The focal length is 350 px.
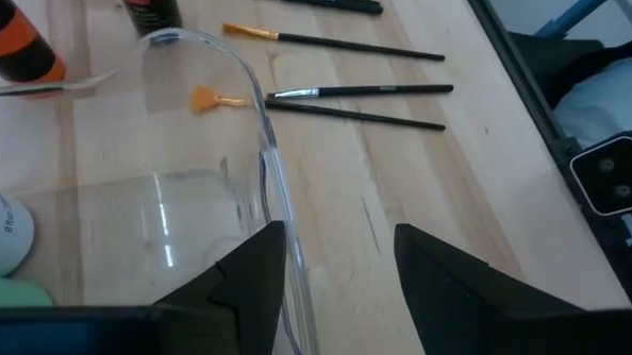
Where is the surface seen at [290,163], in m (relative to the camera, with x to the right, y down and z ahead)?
(-0.016, -0.009, 0.226)

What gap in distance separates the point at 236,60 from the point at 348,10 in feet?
0.337

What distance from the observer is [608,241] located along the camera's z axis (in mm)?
236

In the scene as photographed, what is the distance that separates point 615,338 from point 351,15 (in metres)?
0.282

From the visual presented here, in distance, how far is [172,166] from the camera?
8.46 inches

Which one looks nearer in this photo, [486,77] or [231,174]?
[231,174]

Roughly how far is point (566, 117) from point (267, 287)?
1.584 feet

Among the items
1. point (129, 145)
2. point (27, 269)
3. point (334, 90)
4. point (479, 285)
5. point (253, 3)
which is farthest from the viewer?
point (253, 3)

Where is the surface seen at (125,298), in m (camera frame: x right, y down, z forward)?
(-0.104, 0.066, 0.185)

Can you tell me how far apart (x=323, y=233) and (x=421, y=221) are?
0.065 m

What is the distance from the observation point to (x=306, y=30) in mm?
266

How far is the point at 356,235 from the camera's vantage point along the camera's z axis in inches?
8.50

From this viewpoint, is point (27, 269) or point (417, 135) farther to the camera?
point (417, 135)

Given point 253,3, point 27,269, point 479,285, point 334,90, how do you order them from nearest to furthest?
point 479,285 < point 27,269 < point 334,90 < point 253,3

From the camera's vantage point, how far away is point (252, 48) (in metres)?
0.254

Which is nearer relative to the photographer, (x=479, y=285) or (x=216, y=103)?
(x=479, y=285)

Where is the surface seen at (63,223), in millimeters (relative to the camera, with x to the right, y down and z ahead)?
(-145, 27, 194)

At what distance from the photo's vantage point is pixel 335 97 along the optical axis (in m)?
0.249

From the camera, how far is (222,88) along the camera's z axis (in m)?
0.239

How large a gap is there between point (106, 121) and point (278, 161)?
11.3 cm

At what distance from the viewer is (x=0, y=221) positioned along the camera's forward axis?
148 millimetres

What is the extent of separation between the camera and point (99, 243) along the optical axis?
7.58 inches

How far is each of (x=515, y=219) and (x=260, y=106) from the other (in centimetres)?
19.0
